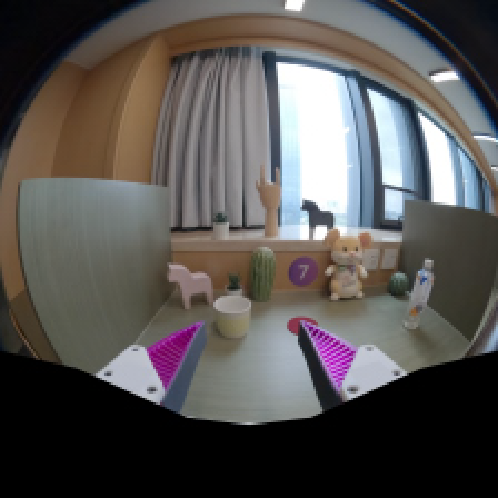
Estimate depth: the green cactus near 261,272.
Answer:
62.6 centimetres
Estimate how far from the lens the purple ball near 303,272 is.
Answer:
72.3 centimetres
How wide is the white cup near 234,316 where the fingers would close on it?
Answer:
8.7 centimetres
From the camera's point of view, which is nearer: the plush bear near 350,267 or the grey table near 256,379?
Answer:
the grey table
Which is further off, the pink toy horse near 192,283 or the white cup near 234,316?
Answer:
the pink toy horse
